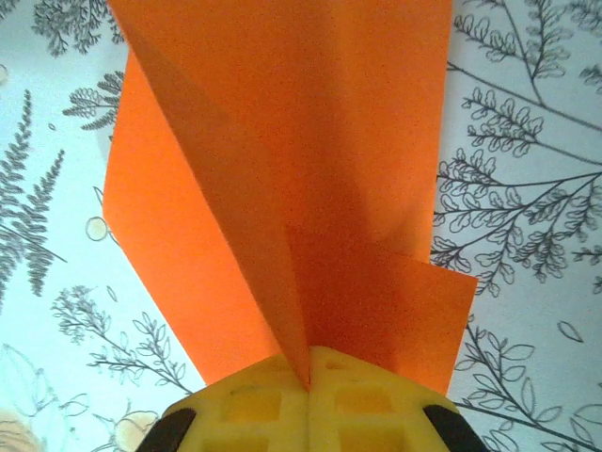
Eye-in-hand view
From this vantage point, how far off is the spot at pixel (529,331)?
A) 83 mm
B) 177 mm
Answer:
A
what is distance of the spot at pixel (256,164) to the camera
A) 101 mm
B) 153 mm
C) 67 mm
Answer:
A
dist the spot at pixel (435,344) to the spot at pixel (523,274)?
A) 13 mm
B) 3 mm
C) 26 mm
D) 7 mm
Answer:
C
From this vantage point, how far off is the spot at pixel (435,344)?
A) 87 mm
B) 52 mm
Answer:
A
what is distance of the spot at pixel (411,77) to the camera
A) 60 mm
B) 90 mm
Answer:
B
Need depth of the spot at pixel (267,347) from the camera.
A) 41 mm
B) 151 mm
C) 98 mm
D) 63 mm
Answer:
C
Along the viewing direction, how far away is the spot at pixel (523,274)?
A) 127 mm
B) 84 mm
Answer:
B
Let me know whether the spot at pixel (572,392) is farther from the camera than 40 mm.
A) No
B) Yes
Answer:
B
